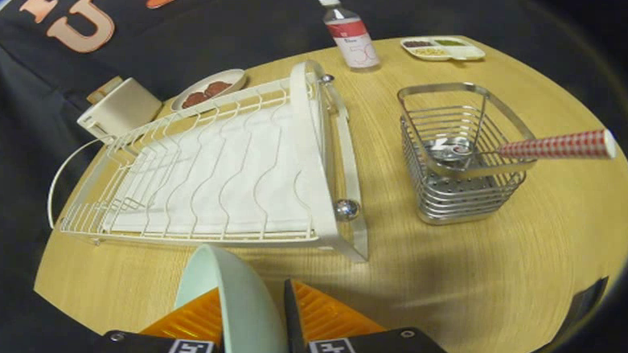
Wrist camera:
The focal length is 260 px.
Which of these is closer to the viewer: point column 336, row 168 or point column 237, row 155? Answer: point column 336, row 168
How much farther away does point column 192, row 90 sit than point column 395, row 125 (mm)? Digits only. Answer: 226
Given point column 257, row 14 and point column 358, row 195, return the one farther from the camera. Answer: point column 257, row 14
